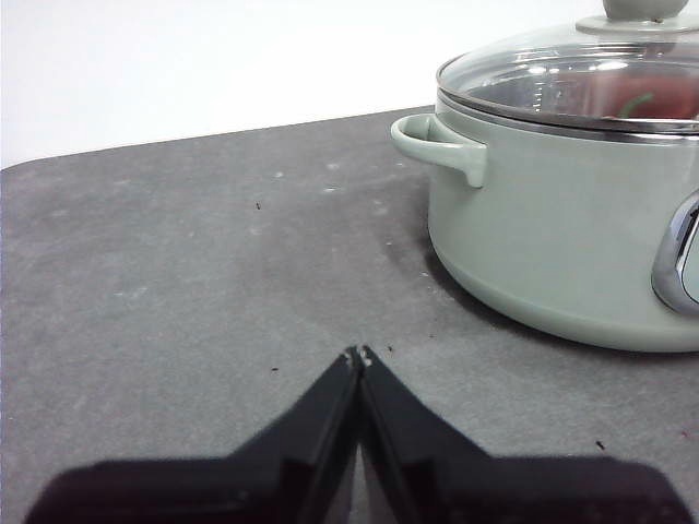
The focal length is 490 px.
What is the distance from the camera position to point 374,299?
0.360 meters

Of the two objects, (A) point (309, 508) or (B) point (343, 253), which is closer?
(A) point (309, 508)

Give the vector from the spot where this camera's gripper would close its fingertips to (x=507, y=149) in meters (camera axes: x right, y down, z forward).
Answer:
(0.077, -0.086, 0.124)

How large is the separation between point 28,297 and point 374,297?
27.4cm

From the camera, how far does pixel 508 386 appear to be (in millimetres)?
280

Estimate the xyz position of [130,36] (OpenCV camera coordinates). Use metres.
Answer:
(-0.300, -0.299, 0.659)

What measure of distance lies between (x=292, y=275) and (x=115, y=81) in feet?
1.552

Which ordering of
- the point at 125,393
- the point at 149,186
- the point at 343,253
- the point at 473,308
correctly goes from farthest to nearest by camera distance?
the point at 149,186 > the point at 343,253 > the point at 473,308 > the point at 125,393

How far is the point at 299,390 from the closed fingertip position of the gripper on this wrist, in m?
0.169

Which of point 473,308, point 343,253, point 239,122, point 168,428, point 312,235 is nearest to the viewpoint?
point 168,428

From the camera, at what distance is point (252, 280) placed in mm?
394

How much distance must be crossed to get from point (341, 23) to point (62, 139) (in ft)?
1.395

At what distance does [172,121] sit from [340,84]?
0.841ft

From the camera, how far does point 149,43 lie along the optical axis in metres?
0.669

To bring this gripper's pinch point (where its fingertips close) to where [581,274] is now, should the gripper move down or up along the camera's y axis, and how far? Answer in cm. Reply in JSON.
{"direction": "up", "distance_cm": 2.1}

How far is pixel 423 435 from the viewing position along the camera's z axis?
85 mm

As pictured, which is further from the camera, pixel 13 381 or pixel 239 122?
pixel 239 122

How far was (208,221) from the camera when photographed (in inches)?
19.27

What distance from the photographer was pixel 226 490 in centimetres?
5.3

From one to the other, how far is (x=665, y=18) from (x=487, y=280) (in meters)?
0.174

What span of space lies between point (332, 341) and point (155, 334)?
124 mm

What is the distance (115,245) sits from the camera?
459 mm

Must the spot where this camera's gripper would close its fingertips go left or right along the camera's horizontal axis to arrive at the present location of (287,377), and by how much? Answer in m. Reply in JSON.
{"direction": "left", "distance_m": 0.042}

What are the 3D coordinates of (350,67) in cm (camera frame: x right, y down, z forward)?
(-1.1, -29.8, 75.6)

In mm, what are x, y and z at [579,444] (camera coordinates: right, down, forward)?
(109, 89, 244)

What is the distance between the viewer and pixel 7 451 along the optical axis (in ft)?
0.880

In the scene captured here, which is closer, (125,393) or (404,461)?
(404,461)
